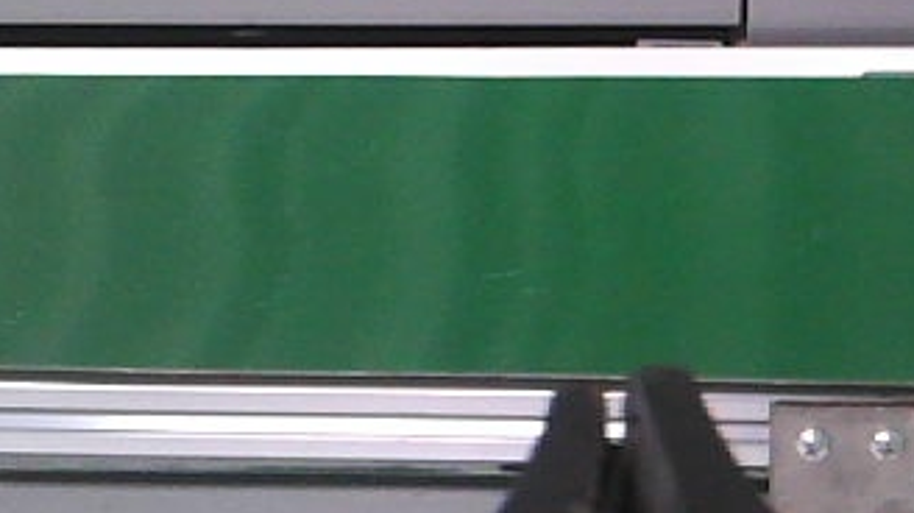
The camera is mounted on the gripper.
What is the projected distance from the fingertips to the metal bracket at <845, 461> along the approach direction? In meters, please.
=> 0.154 meters
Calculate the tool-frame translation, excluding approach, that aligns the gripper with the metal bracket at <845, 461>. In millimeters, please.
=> 47 millimeters right / 105 millimeters down
